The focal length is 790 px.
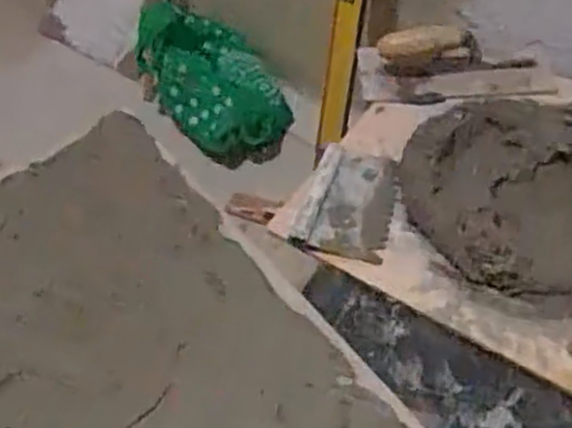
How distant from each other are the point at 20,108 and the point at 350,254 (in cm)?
144.7

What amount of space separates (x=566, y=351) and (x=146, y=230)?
0.528 m

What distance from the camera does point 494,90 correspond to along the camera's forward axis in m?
1.107

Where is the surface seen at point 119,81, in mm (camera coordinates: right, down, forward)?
(-422, -339, 2025)

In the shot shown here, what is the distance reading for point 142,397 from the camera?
881 millimetres

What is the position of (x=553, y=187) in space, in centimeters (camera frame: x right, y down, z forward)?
(34.3, -3.5, 100.5)

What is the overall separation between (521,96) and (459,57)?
0.119 metres

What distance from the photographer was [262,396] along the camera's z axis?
864 millimetres

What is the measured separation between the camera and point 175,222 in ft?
3.358

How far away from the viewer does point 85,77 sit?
208.3 cm

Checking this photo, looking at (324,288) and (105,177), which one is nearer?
(324,288)

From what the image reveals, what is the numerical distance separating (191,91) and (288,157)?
26.5 centimetres

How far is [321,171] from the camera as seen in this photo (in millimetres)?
1026

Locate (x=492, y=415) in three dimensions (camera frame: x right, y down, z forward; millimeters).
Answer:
(219, 214, 844)

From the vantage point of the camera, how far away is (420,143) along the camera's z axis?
1.059m

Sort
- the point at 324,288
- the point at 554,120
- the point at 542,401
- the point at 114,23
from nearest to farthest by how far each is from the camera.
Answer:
the point at 542,401, the point at 324,288, the point at 554,120, the point at 114,23

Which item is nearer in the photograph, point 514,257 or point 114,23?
point 514,257

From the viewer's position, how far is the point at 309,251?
971 millimetres

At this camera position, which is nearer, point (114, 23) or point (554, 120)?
point (554, 120)

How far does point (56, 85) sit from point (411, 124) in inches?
51.71

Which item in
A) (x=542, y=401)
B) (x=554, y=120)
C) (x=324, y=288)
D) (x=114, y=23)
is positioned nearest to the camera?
(x=542, y=401)

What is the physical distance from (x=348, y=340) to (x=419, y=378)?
0.090 metres

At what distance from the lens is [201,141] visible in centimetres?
176.2
